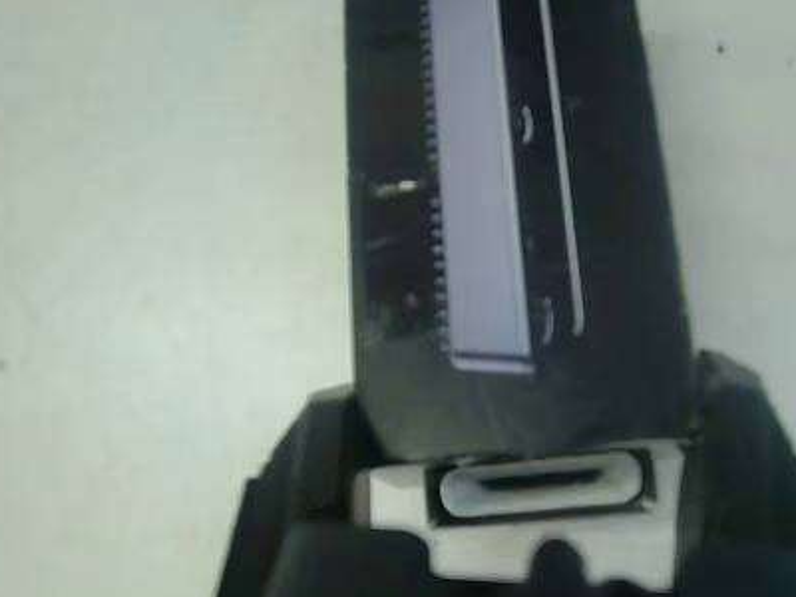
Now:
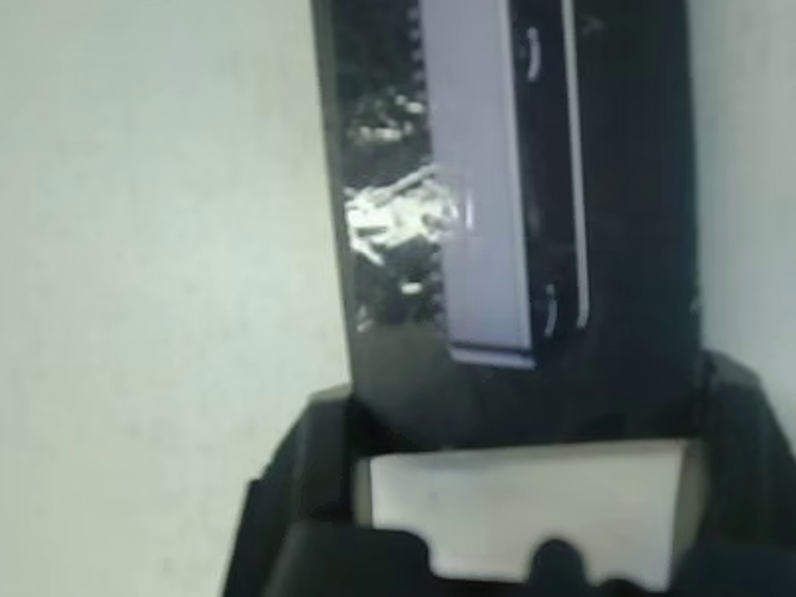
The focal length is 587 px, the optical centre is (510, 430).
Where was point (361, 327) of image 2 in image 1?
moved
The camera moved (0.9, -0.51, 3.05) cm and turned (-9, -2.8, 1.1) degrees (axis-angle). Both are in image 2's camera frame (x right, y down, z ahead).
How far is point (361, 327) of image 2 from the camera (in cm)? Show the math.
Same point in image 1: it moved, so can't triangulate
Depth ~ 10.2 cm
